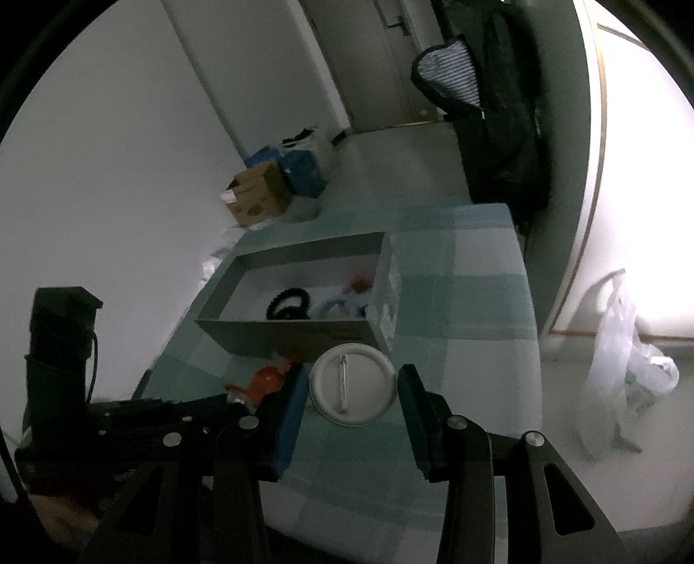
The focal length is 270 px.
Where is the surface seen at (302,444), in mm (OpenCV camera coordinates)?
(-39, 108, 182)

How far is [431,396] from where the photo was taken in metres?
0.093

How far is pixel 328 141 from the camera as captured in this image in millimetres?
1466

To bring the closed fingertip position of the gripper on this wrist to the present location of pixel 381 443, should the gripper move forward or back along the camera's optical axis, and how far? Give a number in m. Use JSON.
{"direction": "forward", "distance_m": 0.037}

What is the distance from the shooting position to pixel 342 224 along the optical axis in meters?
0.371

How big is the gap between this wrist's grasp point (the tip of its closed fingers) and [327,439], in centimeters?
8.5

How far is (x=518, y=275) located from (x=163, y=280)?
3.836 ft

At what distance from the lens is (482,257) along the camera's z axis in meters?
0.246

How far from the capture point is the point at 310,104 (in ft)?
5.526

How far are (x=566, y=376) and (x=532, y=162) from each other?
0.495 metres

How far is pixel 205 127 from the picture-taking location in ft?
3.103

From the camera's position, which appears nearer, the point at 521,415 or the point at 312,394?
the point at 312,394

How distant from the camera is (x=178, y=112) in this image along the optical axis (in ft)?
2.578

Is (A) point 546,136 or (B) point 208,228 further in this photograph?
(B) point 208,228

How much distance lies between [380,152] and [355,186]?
21.04 inches

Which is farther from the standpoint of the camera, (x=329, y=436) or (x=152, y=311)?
(x=152, y=311)

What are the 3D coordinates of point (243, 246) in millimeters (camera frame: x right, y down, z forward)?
(-191, -96, 429)

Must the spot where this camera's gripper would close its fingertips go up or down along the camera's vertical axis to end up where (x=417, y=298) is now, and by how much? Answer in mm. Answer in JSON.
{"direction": "up", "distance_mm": 39}

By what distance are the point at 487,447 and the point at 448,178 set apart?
4.508 ft

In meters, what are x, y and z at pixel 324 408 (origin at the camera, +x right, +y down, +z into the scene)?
(-0.013, 0.048, 0.114)

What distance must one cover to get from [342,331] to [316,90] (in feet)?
7.884

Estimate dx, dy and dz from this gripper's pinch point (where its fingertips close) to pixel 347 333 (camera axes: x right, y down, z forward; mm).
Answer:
(-6, -15, 50)

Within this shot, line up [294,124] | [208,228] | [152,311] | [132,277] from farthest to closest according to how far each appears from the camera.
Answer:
1. [294,124]
2. [208,228]
3. [152,311]
4. [132,277]

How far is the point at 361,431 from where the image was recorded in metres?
0.177

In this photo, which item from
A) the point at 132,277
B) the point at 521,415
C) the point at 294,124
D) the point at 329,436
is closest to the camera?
the point at 521,415

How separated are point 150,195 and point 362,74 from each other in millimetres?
2006

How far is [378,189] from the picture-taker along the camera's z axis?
4.202 feet
